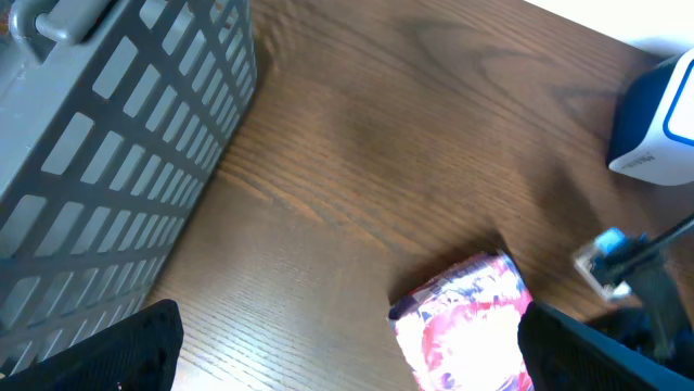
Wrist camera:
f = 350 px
What is the current distance between the fingertips and the red-purple packet seen at (453, 320) (cm)?
Around 25.2 cm, I'd say.
